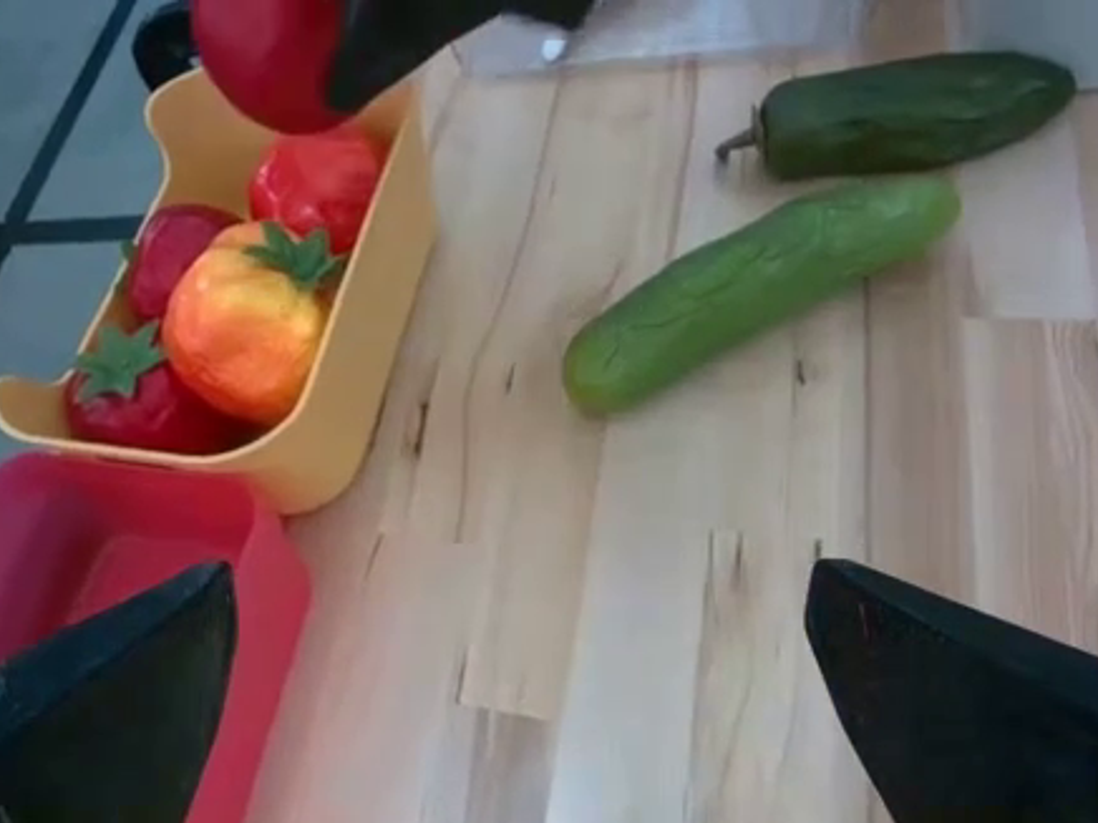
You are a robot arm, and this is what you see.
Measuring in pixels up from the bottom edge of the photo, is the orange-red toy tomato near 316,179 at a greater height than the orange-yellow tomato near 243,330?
yes

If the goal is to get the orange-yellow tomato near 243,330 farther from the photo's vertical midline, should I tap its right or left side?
right

